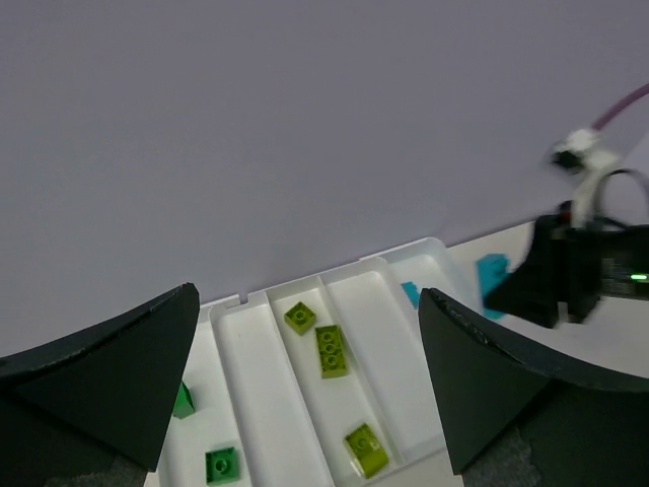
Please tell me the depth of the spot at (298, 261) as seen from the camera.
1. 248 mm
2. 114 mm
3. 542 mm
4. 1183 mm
3
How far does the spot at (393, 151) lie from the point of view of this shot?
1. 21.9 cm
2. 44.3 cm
2
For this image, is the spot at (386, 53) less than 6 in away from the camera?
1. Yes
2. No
2
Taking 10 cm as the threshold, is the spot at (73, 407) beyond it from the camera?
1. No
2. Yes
1
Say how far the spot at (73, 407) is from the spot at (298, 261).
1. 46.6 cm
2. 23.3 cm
1
